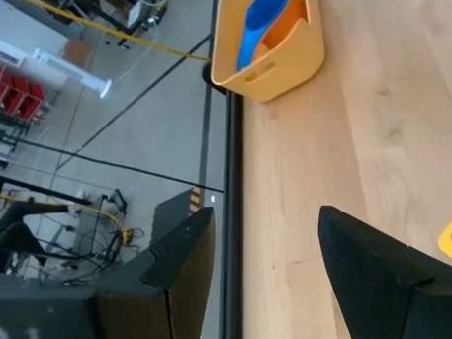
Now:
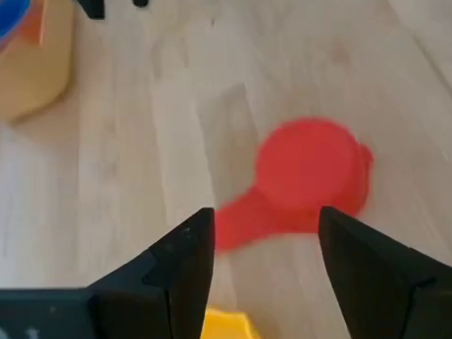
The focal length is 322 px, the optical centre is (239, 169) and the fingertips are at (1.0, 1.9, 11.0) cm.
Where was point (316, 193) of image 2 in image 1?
out of view
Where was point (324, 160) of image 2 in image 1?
out of view
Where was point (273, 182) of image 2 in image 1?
out of view
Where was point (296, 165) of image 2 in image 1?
out of view
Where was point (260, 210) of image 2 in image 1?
out of view
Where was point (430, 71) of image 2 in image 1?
out of view
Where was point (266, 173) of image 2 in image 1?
out of view
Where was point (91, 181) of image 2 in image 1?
[370, 146]
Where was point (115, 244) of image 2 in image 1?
[413, 203]
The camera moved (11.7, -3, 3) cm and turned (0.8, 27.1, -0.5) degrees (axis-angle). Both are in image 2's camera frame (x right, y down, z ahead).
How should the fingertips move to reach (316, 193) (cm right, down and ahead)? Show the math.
Same point in image 1: out of view, so can't triangulate
Depth by eye: about 18.7 cm
Right of the camera = (x - centre x) * depth / focal length = (316 - 239) * 18.7 / 322 = 4.5 cm
Down from the camera = (y - centre y) * depth / focal length = (193 - 169) * 18.7 / 322 = 1.4 cm
Offset = (right, down, depth) - fingertips = (4.5, 1.4, 18.7) - (1.0, 1.9, 11.0) = (3.5, -0.5, 7.7) cm
Is that point where the fingertips would close? no
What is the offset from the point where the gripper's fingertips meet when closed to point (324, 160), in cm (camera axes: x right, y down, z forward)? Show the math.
Same point in image 1: out of view, so can't triangulate
Depth by eye: about 19.2 cm
Right of the camera = (x - centre x) * depth / focal length = (324 - 239) * 19.2 / 322 = 5.1 cm
Down from the camera = (y - centre y) * depth / focal length = (160 - 169) * 19.2 / 322 = -0.5 cm
Offset = (right, down, depth) - fingertips = (5.1, -0.5, 19.2) - (1.0, 1.9, 11.0) = (4.1, -2.4, 8.2) cm
Is that point where the fingertips would close? no
